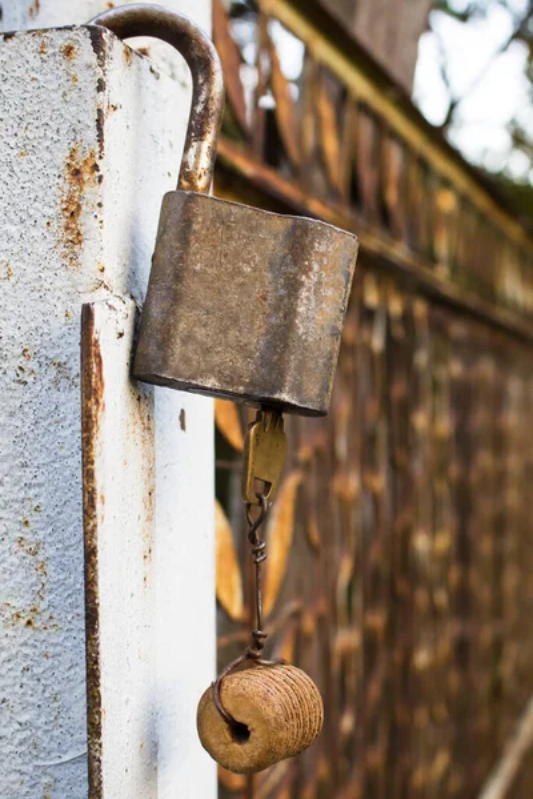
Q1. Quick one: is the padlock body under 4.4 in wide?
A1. Yes.

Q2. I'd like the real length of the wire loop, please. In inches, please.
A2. About 2.8 in.

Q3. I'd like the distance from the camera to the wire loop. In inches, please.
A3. About 16.6 in.

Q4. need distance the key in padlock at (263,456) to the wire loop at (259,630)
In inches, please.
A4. About 2.1 in.

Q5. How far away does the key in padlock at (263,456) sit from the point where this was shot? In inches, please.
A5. About 16.5 in.

